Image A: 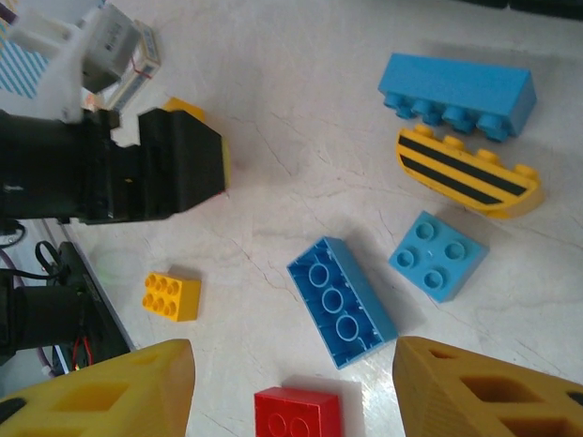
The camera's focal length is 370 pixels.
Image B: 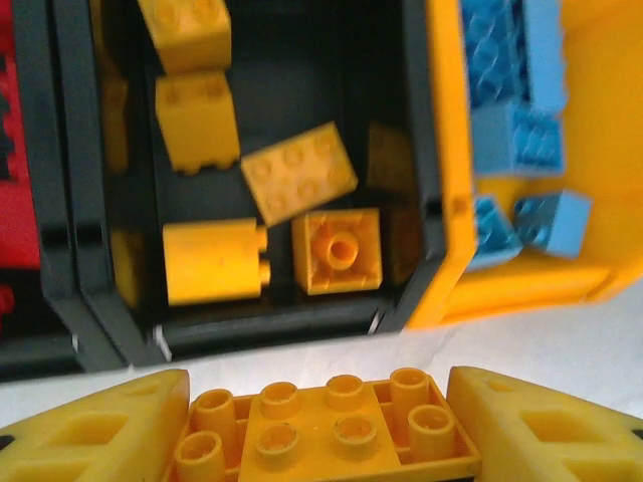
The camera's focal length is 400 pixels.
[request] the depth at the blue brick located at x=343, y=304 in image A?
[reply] Approximately 19.4 cm.
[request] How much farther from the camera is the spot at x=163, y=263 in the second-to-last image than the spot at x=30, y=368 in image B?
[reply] 18.4 cm.
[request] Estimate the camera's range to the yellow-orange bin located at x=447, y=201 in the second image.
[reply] Approximately 13.8 cm.
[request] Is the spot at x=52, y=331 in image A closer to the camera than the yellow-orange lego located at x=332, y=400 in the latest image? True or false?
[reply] False.
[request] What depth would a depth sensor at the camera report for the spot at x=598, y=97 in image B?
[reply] Approximately 20.1 cm.
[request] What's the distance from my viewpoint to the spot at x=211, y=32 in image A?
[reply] Approximately 33.0 cm.
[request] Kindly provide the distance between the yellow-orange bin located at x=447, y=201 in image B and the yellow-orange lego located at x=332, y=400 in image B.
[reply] Approximately 8.4 cm.
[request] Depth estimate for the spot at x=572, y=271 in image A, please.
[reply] Approximately 15.5 cm.
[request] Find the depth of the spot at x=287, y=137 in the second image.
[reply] Approximately 20.4 cm.
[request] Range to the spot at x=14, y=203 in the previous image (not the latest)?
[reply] Approximately 17.7 cm.
